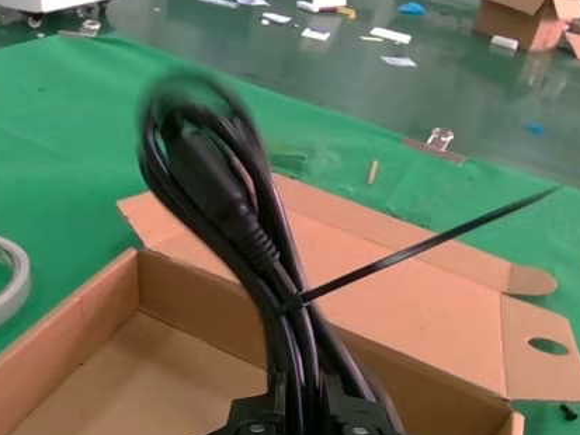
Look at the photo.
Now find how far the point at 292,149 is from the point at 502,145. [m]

2.26 m

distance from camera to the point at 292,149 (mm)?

599 mm

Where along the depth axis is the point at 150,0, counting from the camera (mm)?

3518 mm

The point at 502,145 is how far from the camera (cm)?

261 cm

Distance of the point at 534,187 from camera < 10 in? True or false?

false

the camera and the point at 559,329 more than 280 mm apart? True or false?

true

